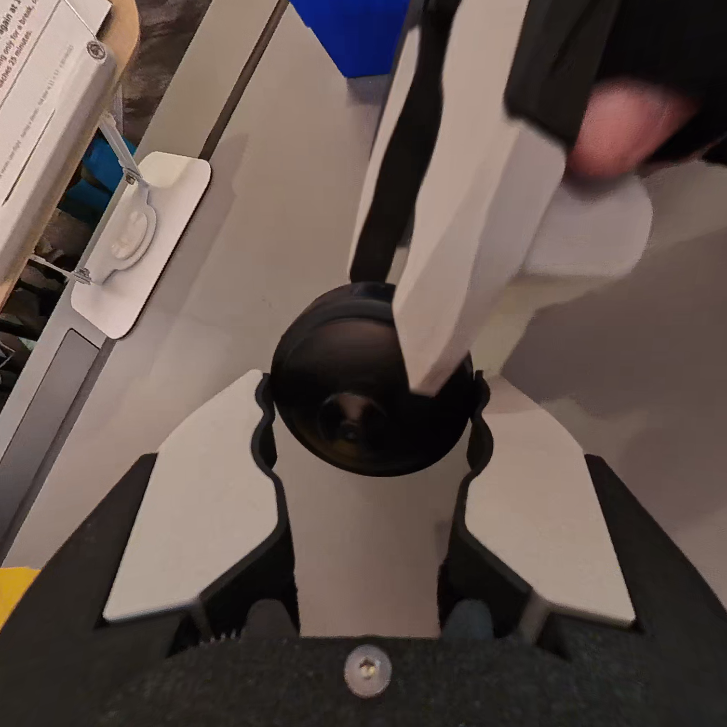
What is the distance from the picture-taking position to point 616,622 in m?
0.053

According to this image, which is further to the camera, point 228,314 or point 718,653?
point 228,314

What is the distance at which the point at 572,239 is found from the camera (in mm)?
89

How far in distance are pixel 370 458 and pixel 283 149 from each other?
38.0 centimetres

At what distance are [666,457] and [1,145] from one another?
49.7 cm

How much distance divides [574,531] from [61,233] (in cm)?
265.0

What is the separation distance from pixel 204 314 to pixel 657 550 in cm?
39.3

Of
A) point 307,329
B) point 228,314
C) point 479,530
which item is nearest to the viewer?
point 479,530

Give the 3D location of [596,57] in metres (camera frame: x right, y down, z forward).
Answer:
(0.039, -0.050, 0.068)

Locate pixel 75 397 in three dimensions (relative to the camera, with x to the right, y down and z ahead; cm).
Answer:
(-33.1, 4.2, 45.7)

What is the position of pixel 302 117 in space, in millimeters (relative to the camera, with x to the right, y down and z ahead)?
(-58, -237, 410)

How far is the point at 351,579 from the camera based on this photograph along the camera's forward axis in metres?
0.233

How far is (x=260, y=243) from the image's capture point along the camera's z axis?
38.1 centimetres

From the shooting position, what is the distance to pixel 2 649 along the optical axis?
5.2cm

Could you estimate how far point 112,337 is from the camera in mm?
451

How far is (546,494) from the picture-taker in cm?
7.5

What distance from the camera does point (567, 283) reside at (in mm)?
231

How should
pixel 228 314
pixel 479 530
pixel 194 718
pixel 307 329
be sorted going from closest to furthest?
pixel 194 718 < pixel 479 530 < pixel 307 329 < pixel 228 314

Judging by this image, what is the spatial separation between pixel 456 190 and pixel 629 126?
0.116 feet

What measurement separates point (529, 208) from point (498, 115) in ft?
0.053

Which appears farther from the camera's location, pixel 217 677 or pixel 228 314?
pixel 228 314

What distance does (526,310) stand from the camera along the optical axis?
0.237 m

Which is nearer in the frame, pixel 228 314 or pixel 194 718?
pixel 194 718
